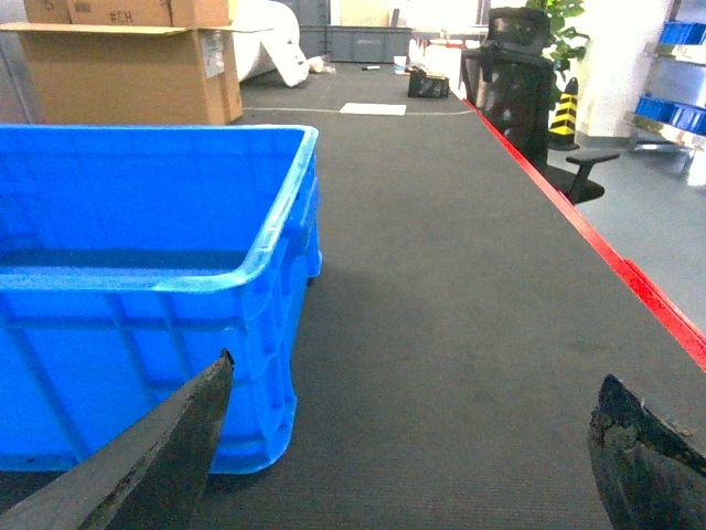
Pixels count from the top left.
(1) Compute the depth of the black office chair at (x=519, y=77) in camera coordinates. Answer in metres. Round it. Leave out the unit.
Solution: 1.49
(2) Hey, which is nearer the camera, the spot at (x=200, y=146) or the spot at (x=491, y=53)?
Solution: spot at (x=200, y=146)
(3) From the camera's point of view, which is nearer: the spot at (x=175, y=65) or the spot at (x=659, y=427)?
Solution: spot at (x=659, y=427)
